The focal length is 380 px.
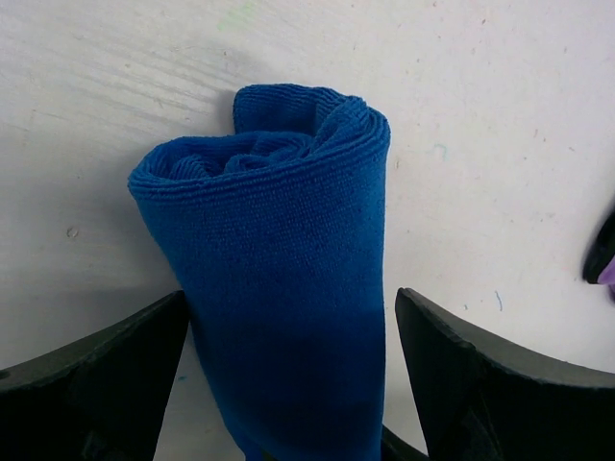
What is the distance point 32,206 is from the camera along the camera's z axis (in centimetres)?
12.6

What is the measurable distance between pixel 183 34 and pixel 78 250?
0.089 meters

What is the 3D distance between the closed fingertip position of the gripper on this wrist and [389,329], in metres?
0.115

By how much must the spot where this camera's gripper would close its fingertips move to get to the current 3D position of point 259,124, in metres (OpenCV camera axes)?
(-0.014, -0.069, 0.003)

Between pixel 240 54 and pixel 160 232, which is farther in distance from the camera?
pixel 240 54

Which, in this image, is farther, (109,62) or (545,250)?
(545,250)

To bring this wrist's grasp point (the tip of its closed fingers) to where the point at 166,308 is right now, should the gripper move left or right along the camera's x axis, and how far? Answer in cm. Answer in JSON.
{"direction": "left", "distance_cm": 4.1}

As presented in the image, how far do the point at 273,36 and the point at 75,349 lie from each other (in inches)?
5.41

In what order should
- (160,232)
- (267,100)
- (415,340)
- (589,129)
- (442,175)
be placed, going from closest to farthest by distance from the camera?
(160,232)
(415,340)
(267,100)
(442,175)
(589,129)

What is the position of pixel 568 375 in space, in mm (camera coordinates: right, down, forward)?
(46, 25, 66)

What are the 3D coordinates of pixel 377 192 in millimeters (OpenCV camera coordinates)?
(18, -11, 105)

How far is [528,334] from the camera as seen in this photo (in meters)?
0.350

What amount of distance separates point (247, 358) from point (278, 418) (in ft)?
0.088

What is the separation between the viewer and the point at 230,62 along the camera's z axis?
151mm

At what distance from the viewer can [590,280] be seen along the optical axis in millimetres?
381

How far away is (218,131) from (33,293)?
9.1 centimetres

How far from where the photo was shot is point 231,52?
0.492 ft

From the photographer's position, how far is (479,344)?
89 mm

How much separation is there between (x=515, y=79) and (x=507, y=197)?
0.083 m

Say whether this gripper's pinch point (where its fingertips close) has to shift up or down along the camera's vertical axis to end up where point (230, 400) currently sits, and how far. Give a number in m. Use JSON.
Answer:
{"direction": "down", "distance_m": 0.034}

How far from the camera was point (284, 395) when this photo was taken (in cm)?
12.2

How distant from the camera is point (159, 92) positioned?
0.140 m

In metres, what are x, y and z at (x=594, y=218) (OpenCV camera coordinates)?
(0.280, -0.015, 0.370)

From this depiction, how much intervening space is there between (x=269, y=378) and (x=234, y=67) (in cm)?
12.0

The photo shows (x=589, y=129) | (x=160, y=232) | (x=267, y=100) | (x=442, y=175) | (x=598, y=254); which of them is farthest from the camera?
(x=598, y=254)

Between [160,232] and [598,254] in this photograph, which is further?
[598,254]

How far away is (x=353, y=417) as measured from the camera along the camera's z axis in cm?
13.0
